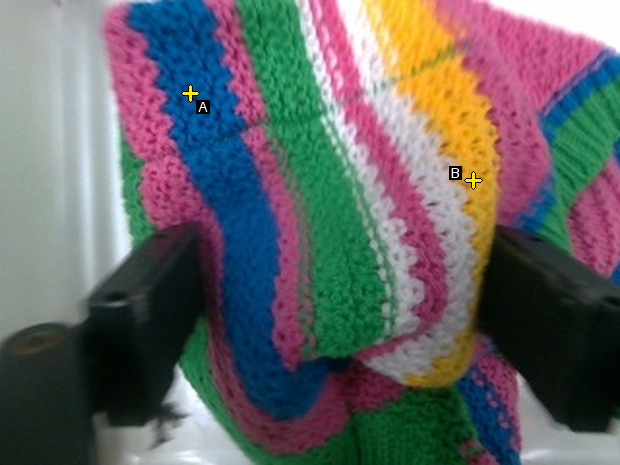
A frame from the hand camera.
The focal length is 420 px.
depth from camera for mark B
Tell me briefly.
Relative to the camera, mark B sits at a depth of 3.2 inches.

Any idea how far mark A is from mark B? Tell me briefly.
The segment joining mark A and mark B has a length of 2.3 inches.

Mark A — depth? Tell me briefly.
In camera coordinates, mark A has a depth of 3.4 inches.

